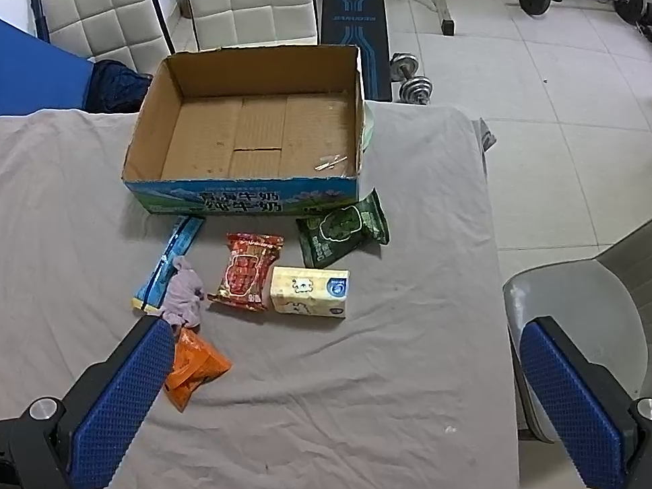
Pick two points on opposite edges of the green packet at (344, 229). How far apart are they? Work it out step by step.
Real span: about 12.8 cm
Endpoints: (301, 247), (383, 215)
Span in the image = sqrt((383 - 301)^2 + (247 - 215)^2) = 88 px
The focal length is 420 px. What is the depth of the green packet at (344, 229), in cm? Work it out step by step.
Distance from the camera = focal length * real span / span in the image = 420 * 12.8 / 88 = 61.1 cm
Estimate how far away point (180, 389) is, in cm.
48.3
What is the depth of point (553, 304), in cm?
81.7
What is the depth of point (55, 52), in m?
0.955
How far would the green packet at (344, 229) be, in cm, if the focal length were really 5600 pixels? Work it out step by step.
Distance from the camera = focal length * real span / span in the image = 5600 * 12.8 / 88 = 814.5 cm
